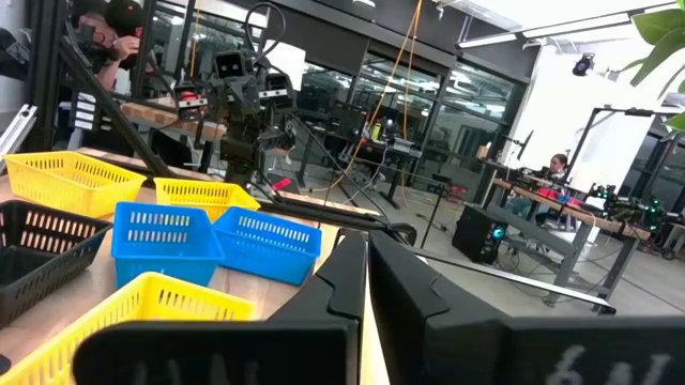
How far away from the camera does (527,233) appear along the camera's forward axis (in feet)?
10.32

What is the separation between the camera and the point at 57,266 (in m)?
0.33

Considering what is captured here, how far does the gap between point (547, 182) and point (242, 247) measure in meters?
3.56

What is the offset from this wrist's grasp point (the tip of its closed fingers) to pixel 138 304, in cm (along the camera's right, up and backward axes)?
(-19.6, -8.6, -21.3)

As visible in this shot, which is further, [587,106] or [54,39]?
[587,106]

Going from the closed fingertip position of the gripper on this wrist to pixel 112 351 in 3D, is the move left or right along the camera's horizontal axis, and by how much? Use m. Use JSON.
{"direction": "left", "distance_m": 0.033}

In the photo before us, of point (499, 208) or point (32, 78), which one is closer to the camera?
point (32, 78)

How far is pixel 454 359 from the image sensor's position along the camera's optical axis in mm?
47

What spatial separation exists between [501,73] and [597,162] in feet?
5.61

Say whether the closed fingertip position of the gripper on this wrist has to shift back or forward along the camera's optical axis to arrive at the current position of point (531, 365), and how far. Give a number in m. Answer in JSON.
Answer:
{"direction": "back", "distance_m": 0.073}

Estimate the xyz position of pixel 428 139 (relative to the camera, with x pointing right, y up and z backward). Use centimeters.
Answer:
(115.6, 66.6, -454.6)

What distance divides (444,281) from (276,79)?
54.9 centimetres

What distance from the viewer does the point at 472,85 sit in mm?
4461

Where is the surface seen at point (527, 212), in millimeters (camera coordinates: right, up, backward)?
(1986, -226, -3691)

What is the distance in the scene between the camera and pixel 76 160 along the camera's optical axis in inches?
23.03

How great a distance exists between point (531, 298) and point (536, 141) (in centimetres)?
202.4

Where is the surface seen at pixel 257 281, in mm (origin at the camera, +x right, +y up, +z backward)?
(-110, -122, -472)

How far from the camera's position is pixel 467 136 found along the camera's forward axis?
15.065 ft

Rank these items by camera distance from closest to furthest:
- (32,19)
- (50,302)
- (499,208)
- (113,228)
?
1. (50,302)
2. (113,228)
3. (32,19)
4. (499,208)

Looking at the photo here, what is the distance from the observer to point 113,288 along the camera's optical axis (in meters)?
0.37

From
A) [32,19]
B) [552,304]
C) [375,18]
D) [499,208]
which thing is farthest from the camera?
[375,18]

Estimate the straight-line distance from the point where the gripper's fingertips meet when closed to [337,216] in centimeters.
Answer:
68.6

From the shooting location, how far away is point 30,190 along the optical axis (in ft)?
1.60

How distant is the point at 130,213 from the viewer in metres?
0.46

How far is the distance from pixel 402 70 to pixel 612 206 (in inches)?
107.95

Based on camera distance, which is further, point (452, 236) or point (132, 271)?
point (452, 236)

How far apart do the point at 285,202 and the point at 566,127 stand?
4.12 m
